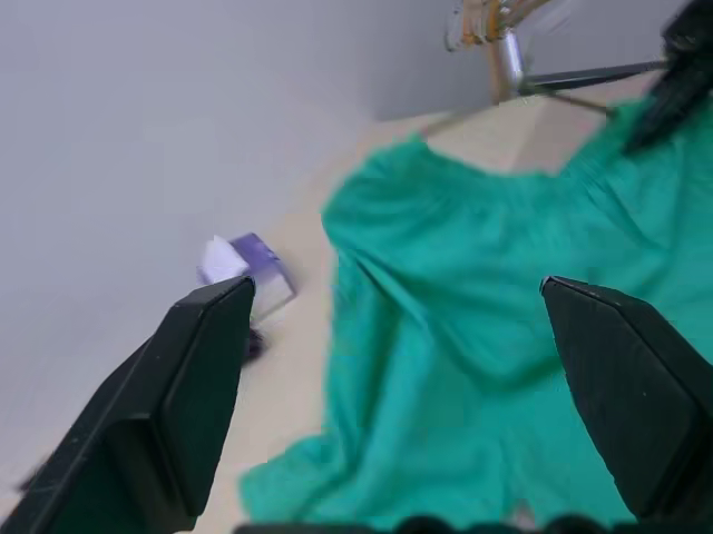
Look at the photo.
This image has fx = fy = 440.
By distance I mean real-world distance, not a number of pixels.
Measured point to point, the point at (504, 78) and the point at (236, 269) are 0.634 m apart.
The vector from the point at (422, 457) to the point at (458, 365) has a length of 0.063 m.
Of the point at (504, 78) and the point at (458, 365), the one in front from the camera's view is the point at (458, 365).
